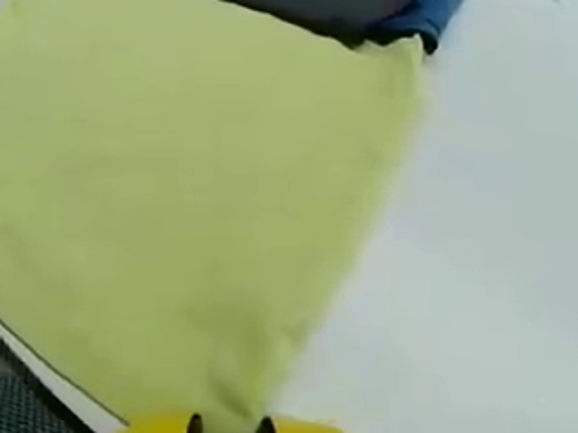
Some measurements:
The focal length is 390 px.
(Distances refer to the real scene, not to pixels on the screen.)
d(the spot at pixel (341, 413), the spot at pixel (514, 234))	11.3 cm.
the spot at pixel (96, 183) camera distance	15.7 cm.
farther item, the spot at pixel (469, 382) vs the spot at pixel (103, 31)	The spot at pixel (103, 31).
the spot at pixel (149, 83) camera depth	19.2 cm.
range to the spot at pixel (341, 413)	11.8 cm.
Distance (the spot at pixel (103, 31), the spot at pixel (149, 83))	7.8 cm.
the spot at pixel (96, 183)–the spot at pixel (469, 382) distance	17.6 cm.
